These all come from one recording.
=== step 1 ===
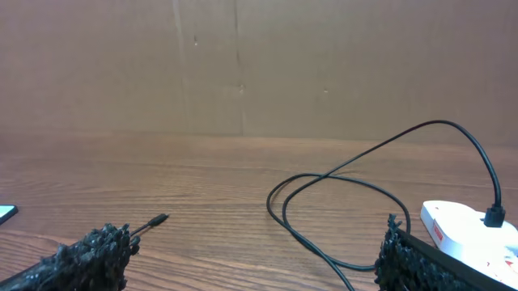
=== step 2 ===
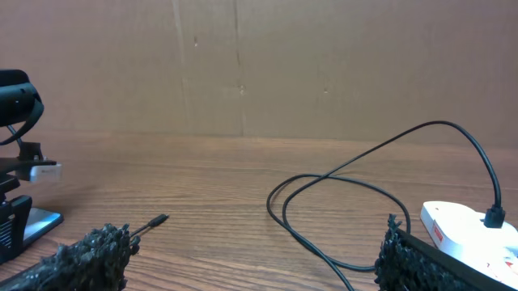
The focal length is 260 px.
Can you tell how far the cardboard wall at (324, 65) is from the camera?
56.6 centimetres.

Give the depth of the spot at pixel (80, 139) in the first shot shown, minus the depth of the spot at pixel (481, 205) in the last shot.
31.8 centimetres.

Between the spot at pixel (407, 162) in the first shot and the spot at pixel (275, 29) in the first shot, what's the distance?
37.9 centimetres.

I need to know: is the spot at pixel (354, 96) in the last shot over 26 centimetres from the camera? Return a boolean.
True

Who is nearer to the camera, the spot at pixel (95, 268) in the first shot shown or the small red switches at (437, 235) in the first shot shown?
The spot at pixel (95, 268) in the first shot shown.

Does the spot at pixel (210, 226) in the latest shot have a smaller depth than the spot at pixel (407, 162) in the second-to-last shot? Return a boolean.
True

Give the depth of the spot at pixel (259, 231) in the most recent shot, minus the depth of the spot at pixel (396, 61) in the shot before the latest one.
-17.6 centimetres.

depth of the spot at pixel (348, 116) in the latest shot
59.6 centimetres.

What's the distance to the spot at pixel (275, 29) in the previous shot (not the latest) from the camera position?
55.7 centimetres.

